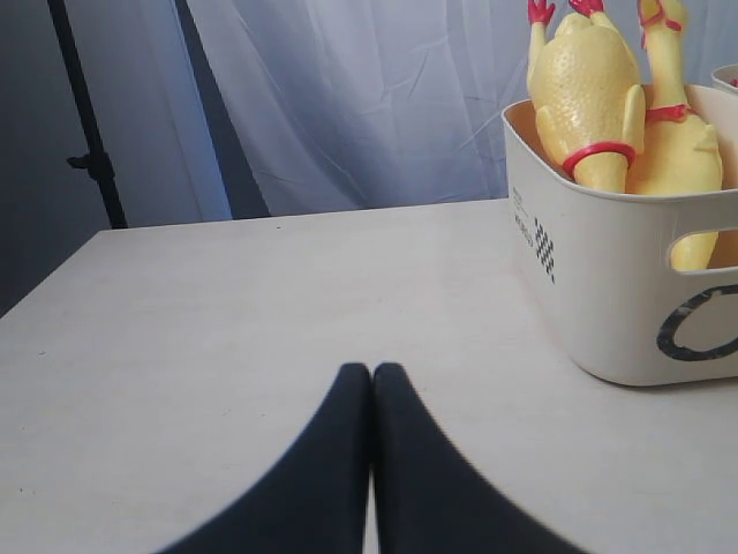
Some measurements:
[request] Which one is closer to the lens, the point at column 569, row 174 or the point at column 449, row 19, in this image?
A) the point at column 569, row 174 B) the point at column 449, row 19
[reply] A
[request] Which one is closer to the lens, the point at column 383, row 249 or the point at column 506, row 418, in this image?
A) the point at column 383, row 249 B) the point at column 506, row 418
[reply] B
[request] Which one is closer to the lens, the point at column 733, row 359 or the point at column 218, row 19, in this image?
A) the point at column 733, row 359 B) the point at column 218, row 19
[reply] A
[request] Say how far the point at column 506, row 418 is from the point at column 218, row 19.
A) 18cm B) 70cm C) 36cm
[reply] B
